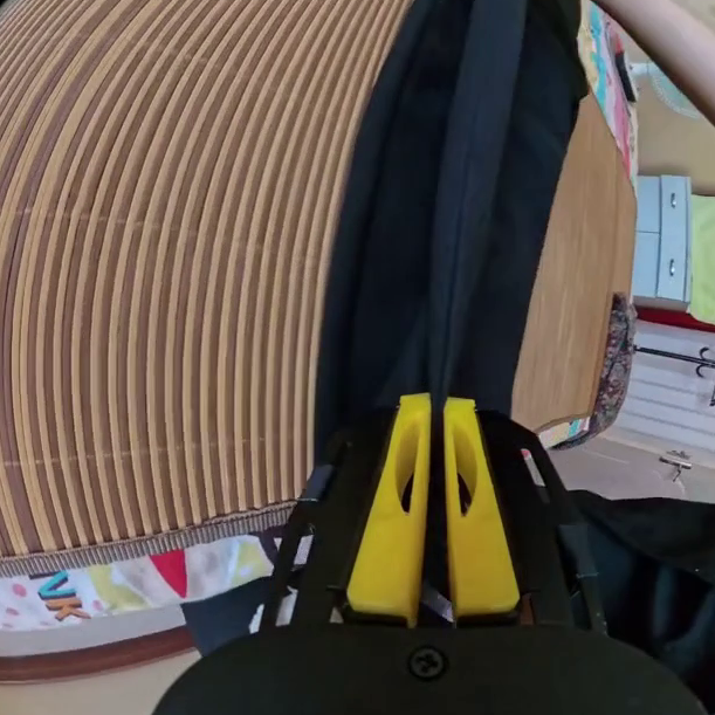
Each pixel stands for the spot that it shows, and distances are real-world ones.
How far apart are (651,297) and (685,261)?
0.351m

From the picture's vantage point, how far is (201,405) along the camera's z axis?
241 millimetres

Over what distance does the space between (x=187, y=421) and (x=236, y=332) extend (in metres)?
0.076

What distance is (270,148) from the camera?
0.243m

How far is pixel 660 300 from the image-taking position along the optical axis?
150.6cm

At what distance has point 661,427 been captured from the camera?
1671mm

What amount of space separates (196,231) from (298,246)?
85 millimetres

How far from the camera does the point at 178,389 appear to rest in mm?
231

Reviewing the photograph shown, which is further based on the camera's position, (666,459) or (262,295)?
(666,459)

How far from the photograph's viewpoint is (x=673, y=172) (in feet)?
4.516

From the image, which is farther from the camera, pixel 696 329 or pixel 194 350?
pixel 696 329

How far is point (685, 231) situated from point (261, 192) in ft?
8.179

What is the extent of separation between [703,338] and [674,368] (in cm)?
31.5

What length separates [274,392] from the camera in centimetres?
27.6

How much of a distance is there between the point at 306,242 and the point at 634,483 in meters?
2.486

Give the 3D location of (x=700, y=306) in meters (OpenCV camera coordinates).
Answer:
(2.170, -0.453, 1.350)

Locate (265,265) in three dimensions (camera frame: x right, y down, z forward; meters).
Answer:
(-0.075, -0.073, 0.261)

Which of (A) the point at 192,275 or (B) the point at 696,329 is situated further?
(B) the point at 696,329

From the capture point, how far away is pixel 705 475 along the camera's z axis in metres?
1.094

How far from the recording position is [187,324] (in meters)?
0.231

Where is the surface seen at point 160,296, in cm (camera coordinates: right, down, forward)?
(-14.1, -4.5, 21.8)
